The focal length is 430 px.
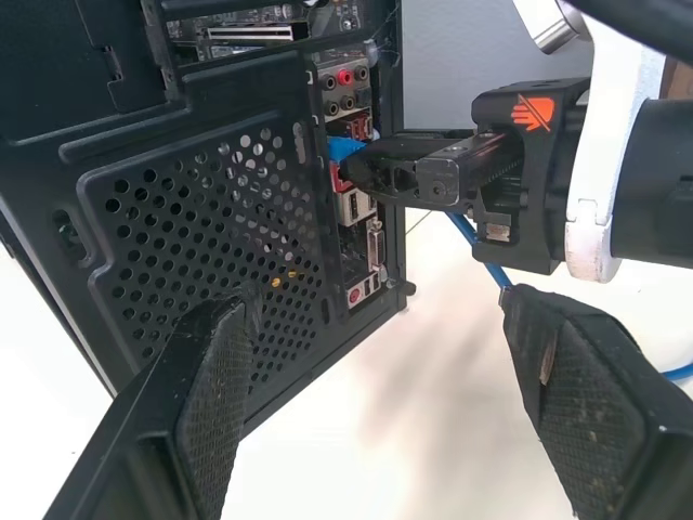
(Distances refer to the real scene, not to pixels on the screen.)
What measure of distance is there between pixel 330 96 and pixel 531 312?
0.151 meters

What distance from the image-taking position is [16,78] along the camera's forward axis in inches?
4.62

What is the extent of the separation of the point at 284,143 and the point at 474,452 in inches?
7.09

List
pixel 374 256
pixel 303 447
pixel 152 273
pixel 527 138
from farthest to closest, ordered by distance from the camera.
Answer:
pixel 374 256 → pixel 303 447 → pixel 152 273 → pixel 527 138

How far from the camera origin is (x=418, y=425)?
0.235m

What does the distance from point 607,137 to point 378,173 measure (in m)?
0.088

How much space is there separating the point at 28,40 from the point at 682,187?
17.9 centimetres

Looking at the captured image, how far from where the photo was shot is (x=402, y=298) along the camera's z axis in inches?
12.24

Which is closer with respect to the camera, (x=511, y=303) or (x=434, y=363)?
(x=511, y=303)

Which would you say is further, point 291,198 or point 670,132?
point 291,198

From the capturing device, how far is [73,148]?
13.2cm

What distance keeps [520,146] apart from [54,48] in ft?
0.471

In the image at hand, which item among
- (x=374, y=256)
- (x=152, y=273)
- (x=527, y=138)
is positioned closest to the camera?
(x=527, y=138)

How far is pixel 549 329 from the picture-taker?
0.079m

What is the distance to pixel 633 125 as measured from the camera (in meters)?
0.110

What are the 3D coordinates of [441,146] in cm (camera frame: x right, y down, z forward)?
(3.4, -4.3, 15.6)

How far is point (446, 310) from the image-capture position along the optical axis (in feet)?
1.028

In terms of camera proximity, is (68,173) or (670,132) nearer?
(670,132)

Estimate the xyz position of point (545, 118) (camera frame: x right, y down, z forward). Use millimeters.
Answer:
(57, -42, 122)

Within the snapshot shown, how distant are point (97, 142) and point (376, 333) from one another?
0.212m

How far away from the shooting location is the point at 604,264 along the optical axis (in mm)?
124

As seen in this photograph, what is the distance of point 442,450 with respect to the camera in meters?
0.221

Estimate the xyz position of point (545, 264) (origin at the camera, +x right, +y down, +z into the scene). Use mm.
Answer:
(65, 0, 140)
